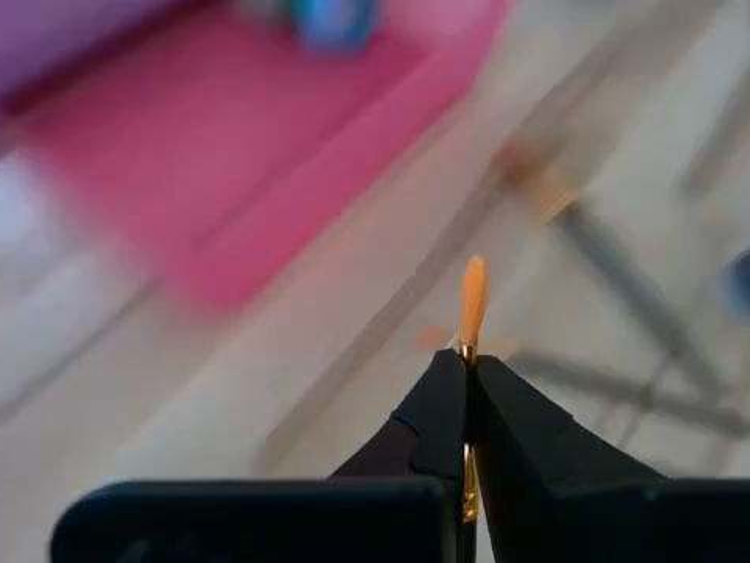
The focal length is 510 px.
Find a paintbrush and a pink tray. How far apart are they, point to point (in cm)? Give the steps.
Paintbrush: at (521, 161), depth ≈ 31.1 cm
Pink tray: at (213, 143), depth ≈ 28.8 cm
Offset in the image plane ≈ 18.1 cm
Depth offset = 31.1 - 28.8 = 2.3 cm
Straight-line distance = √(offset in the image plane² + depth offset²) = √(18.1² + 2.3²) = 18.2 cm
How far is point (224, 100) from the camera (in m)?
0.304
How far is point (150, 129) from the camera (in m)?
0.287
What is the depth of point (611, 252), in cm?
28.8
